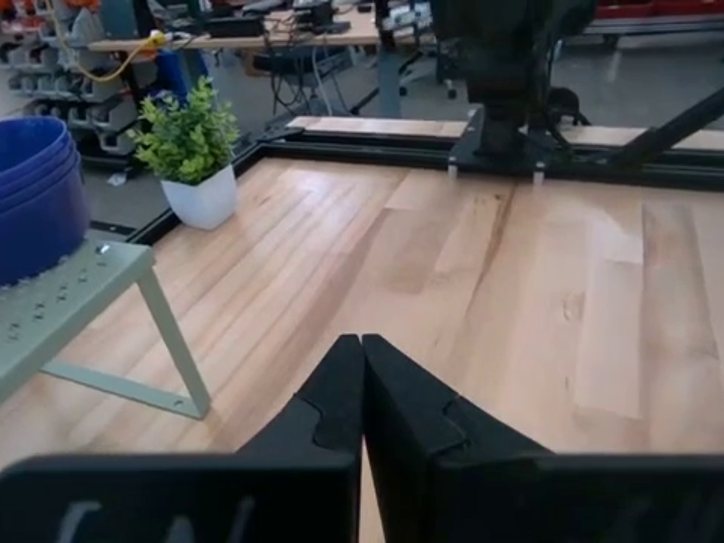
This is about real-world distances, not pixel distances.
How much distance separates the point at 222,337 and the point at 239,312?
0.035m

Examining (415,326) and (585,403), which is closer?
(585,403)

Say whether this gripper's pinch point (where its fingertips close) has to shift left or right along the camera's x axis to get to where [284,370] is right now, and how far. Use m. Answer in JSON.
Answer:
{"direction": "left", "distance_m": 0.066}

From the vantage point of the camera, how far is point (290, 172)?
72.9 cm

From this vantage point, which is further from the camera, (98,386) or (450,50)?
(450,50)

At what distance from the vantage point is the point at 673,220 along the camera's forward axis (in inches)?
21.58

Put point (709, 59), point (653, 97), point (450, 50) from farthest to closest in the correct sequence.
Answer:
1. point (709, 59)
2. point (653, 97)
3. point (450, 50)

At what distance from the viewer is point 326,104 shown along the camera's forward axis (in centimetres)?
288.2

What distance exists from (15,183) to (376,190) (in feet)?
1.537

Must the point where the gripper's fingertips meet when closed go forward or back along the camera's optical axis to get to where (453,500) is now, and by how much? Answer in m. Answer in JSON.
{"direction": "back", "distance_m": 0.058}

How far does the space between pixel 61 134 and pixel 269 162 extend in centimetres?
51.1

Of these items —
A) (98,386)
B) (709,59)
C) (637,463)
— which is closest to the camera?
(637,463)

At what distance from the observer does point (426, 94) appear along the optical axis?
3.335 m

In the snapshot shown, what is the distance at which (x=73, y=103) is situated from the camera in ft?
9.908

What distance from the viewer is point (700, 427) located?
0.340 meters

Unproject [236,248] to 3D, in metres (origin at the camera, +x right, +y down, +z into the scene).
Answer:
(-0.150, -0.028, 0.571)

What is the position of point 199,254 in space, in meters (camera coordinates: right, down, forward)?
(-0.192, -0.021, 0.564)

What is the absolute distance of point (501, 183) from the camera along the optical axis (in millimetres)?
650

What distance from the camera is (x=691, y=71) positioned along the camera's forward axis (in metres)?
3.617

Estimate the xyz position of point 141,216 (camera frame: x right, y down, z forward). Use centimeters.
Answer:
(-121.3, -30.3, 258.0)

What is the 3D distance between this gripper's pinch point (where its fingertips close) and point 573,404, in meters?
0.301

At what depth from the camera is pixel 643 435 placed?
1.107ft

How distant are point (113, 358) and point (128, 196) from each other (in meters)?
2.691

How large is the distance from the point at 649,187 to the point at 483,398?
1.309 ft

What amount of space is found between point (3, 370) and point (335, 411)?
0.697ft

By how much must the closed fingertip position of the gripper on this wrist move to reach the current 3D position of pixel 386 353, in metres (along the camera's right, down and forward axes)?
(0.004, -0.005, -0.017)
